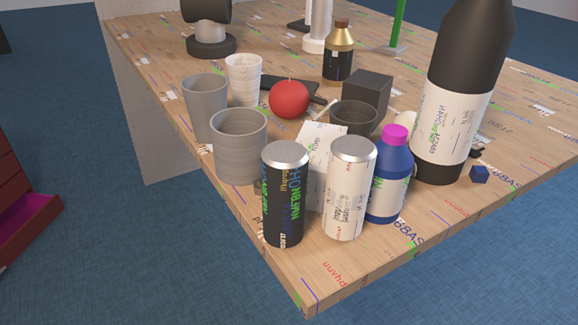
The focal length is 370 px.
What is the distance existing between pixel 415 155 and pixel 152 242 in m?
1.13

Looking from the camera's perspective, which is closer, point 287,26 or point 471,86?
point 471,86

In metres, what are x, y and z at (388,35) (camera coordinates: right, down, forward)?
(0.311, -0.400, 1.154)

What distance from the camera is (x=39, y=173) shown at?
5.587ft

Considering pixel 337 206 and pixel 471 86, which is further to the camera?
pixel 471 86

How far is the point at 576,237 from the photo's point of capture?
146.3 cm

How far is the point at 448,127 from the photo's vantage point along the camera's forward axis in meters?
0.51

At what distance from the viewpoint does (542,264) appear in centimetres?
135.1

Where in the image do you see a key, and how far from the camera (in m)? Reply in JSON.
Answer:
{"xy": [475, 153], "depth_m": 0.636}

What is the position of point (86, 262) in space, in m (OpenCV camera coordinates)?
(-0.721, 0.358, 1.309)

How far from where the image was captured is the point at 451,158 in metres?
0.54

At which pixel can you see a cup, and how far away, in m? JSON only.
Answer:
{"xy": [204, 101], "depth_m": 0.584}

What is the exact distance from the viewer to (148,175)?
5.351 ft

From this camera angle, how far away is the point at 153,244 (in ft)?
4.54

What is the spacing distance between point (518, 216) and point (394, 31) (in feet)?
3.47

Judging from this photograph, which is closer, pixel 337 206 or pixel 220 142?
pixel 337 206

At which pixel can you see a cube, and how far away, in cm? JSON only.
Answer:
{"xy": [478, 174], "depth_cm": 56.4}

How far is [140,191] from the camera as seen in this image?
1617 millimetres

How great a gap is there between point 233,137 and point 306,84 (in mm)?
377

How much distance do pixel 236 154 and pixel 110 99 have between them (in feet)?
6.87
